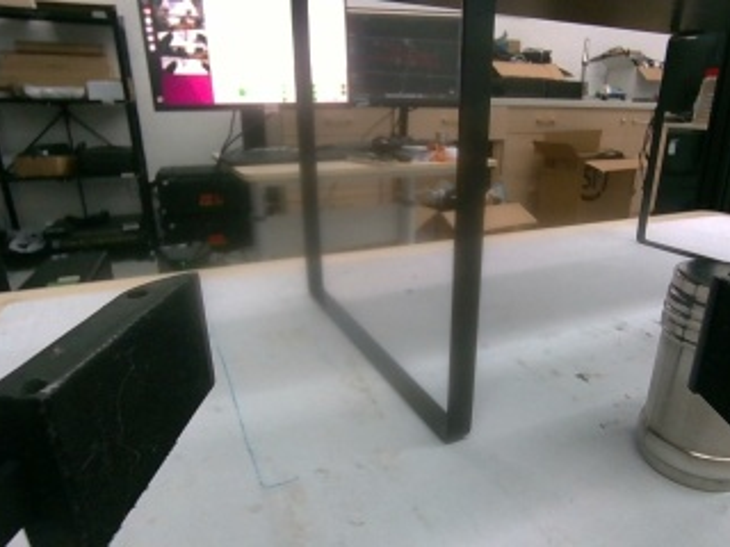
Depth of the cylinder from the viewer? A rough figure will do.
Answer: 0.2 metres
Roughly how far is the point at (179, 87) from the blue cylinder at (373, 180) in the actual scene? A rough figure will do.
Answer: no blue cylinder visible
